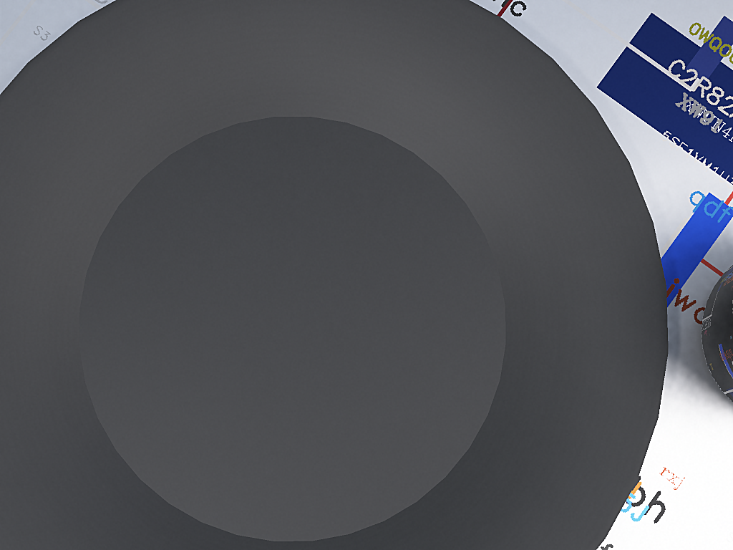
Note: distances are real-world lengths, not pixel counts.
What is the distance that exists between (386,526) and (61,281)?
0.147 meters

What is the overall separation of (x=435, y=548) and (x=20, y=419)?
0.154m

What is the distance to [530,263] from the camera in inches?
27.06

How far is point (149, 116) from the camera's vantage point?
0.693m

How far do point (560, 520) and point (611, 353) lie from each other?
6.2cm

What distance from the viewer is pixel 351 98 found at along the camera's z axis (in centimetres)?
69.6

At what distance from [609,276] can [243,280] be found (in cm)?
13.2

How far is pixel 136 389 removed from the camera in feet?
2.249

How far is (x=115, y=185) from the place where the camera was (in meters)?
0.693

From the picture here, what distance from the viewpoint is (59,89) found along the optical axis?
2.257 ft

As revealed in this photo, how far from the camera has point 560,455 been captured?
0.674 metres

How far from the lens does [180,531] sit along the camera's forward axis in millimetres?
677

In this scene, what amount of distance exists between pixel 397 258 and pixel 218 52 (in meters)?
0.099

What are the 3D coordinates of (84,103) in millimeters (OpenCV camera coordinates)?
(-102, -62, 689)

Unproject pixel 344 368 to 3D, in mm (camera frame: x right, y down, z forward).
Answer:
(-8, 34, 686)

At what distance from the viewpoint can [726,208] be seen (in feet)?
2.288

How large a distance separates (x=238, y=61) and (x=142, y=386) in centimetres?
12.3

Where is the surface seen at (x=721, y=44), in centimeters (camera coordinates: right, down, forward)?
(13.1, -8.5, 70.5)
